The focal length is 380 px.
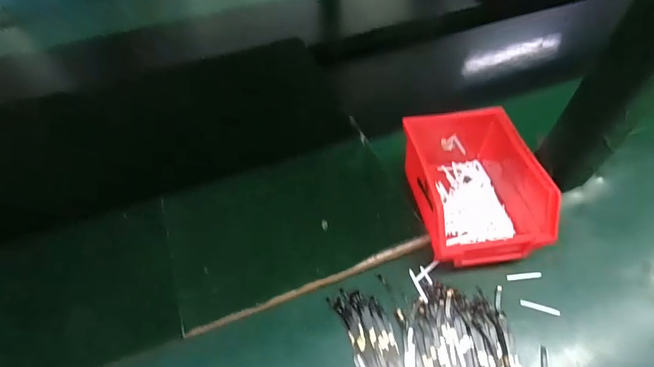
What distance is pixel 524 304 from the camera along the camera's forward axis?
0.334 meters

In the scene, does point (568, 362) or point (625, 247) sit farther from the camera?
point (625, 247)

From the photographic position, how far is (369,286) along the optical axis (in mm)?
346

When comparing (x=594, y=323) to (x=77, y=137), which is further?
(x=77, y=137)

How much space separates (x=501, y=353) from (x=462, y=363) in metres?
0.034

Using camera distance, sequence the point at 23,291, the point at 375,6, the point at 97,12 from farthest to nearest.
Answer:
the point at 375,6, the point at 97,12, the point at 23,291

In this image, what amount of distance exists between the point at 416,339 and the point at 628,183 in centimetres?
30.4

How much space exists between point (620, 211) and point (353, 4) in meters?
1.432

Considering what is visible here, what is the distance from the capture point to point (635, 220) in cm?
39.1

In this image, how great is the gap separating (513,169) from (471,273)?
110 mm

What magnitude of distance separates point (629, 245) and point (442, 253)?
0.690 ft

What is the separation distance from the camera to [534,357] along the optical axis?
1.011 ft

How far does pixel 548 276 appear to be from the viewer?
1.153 ft

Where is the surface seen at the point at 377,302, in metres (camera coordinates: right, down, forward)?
(0.045, 0.107, 0.336)

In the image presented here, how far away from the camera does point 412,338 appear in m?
0.316

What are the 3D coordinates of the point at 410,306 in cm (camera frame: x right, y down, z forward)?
(7.4, 10.9, 33.3)

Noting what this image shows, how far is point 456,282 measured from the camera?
0.347m

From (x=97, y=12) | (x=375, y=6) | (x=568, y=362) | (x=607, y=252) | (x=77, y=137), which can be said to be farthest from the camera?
(x=375, y=6)

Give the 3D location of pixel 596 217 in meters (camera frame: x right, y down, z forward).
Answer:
(0.282, 0.036, 0.393)

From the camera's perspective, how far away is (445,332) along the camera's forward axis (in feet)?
1.039

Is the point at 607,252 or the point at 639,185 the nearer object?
the point at 607,252

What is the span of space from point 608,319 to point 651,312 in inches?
1.64

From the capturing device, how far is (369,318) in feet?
1.074
